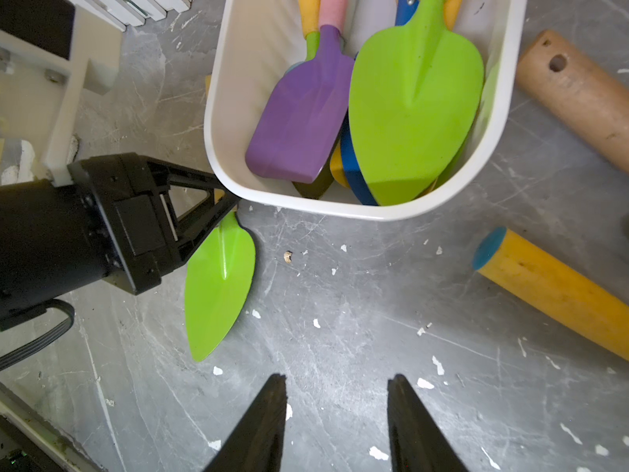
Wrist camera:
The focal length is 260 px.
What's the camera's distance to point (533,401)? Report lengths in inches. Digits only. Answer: 5.5
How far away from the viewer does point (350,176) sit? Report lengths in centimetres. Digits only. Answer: 16.5
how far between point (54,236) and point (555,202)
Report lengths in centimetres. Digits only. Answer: 26.4
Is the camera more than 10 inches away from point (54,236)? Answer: no
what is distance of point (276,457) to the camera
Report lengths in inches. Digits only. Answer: 3.4
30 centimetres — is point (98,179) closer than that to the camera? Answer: yes
